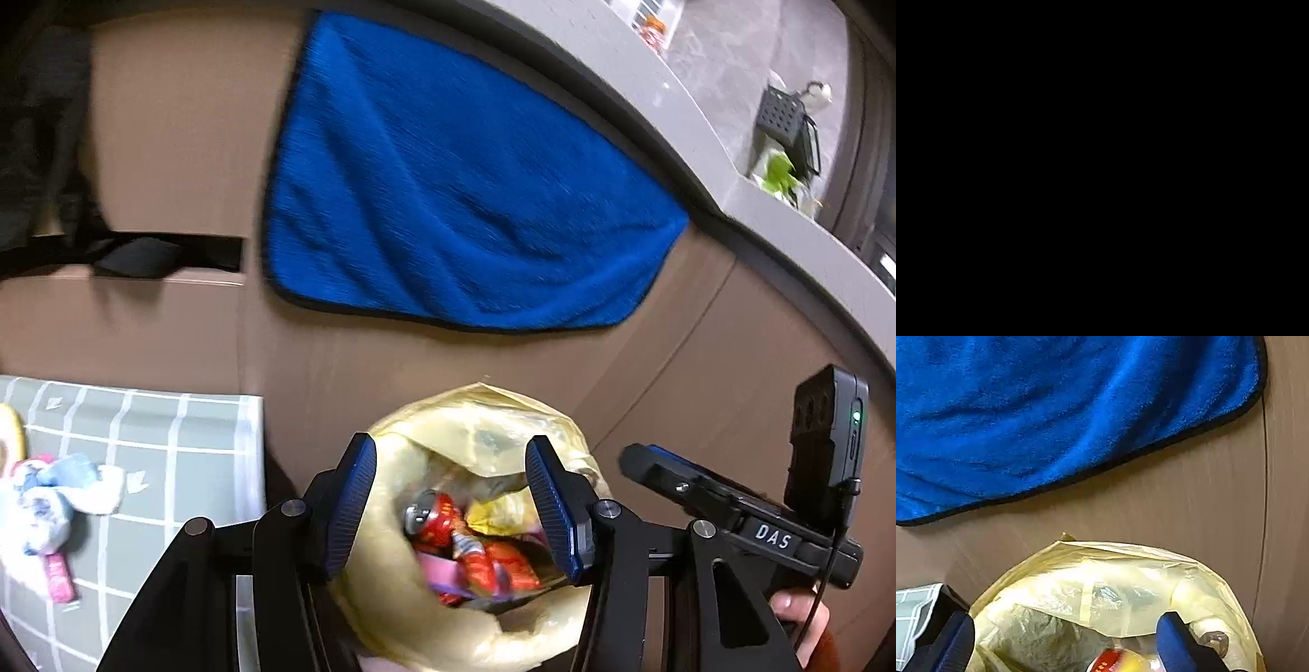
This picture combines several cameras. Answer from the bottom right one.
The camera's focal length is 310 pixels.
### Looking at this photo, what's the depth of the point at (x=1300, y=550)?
approximately 11.0 inches

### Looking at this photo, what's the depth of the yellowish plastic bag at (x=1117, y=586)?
approximately 9.8 inches

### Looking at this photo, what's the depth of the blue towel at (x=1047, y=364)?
approximately 7.2 inches

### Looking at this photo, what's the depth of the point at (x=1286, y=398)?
approximately 7.8 inches

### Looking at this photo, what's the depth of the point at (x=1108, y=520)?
approximately 10.4 inches

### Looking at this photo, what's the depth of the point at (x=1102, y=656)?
approximately 11.1 inches

